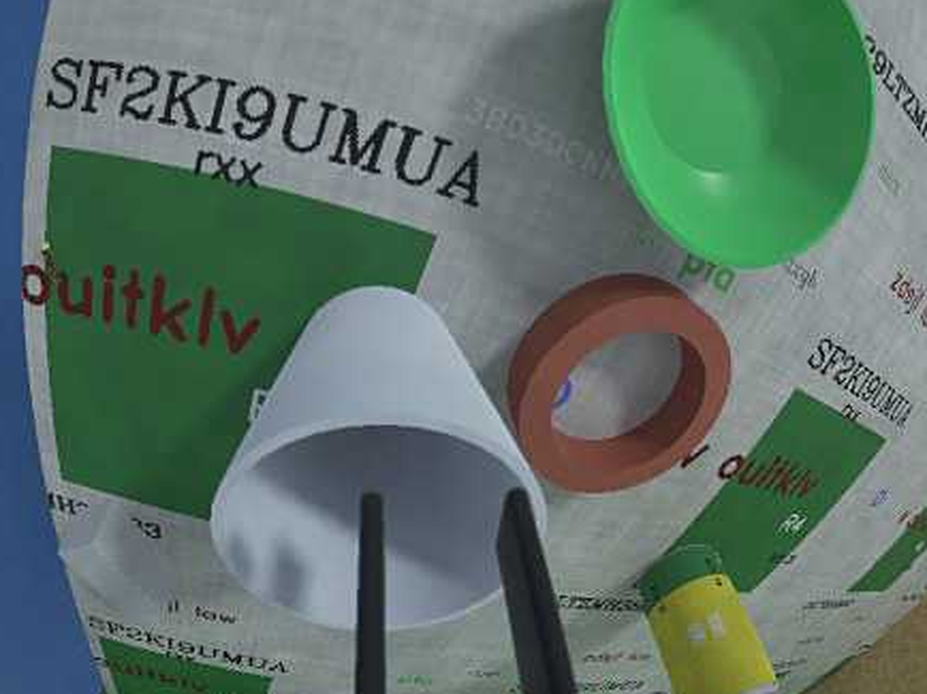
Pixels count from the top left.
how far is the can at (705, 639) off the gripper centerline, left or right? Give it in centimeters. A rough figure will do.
right 18 centimeters
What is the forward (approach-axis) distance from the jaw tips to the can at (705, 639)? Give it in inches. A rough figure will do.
approx. 2 inches
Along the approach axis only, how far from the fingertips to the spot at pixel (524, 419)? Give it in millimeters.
approx. 96 millimeters
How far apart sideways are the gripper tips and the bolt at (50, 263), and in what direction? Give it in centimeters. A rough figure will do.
left 15 centimeters
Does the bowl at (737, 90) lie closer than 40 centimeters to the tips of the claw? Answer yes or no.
yes
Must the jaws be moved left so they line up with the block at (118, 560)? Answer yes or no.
yes
